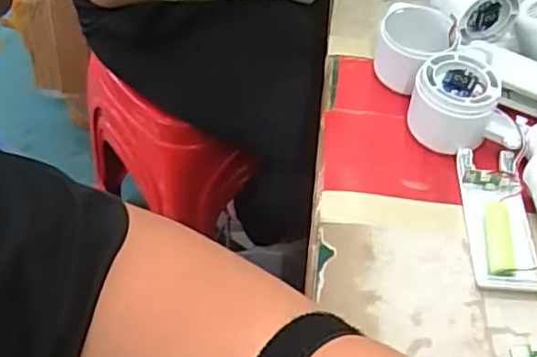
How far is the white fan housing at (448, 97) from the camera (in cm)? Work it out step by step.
Endpoints: (470, 56), (431, 150)
Actual span ≈ 7.3 cm
Span in the image = √((470 − 431)² + (150 − 56)²) = 102 px
Focal length ≈ 620 px
Distance from the camera = focal length × actual span / span in the image = 620 × 7.3 / 102 = 44.4 cm
